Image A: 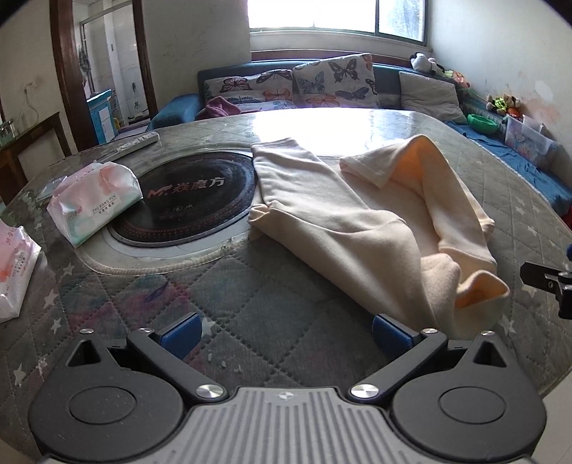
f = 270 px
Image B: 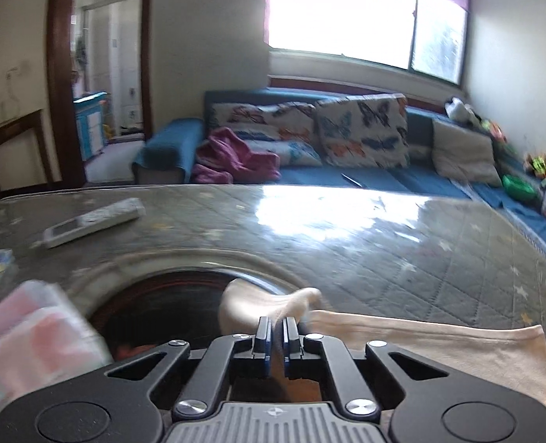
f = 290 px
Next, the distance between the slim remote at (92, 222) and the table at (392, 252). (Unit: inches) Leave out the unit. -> 16.6
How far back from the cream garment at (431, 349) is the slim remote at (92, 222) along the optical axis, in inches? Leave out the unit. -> 5.7
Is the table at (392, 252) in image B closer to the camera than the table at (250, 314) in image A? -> no
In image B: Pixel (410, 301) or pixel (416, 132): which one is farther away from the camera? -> pixel (416, 132)
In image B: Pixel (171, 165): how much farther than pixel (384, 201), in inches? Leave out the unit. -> 24.0
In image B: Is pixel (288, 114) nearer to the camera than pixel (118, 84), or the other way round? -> pixel (288, 114)
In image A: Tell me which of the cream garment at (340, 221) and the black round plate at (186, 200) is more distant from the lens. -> black round plate
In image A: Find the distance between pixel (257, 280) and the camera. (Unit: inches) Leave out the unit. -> 8.6
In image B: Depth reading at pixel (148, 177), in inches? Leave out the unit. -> 43.5
